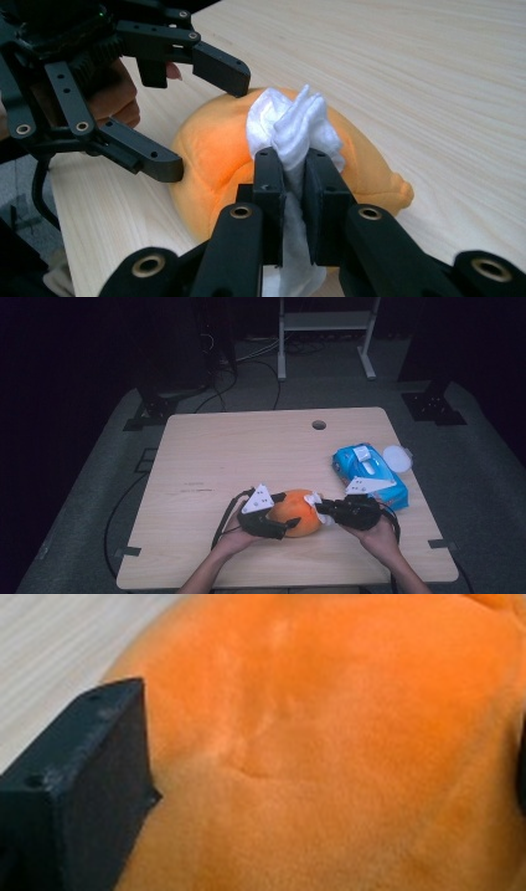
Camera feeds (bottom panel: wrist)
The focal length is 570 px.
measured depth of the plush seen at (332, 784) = 86 millimetres
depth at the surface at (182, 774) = 93 millimetres
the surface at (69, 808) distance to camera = 67 millimetres
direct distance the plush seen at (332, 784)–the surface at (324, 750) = 5 millimetres
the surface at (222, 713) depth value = 95 millimetres
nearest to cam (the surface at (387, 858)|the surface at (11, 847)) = the surface at (11, 847)
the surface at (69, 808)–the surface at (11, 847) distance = 8 millimetres
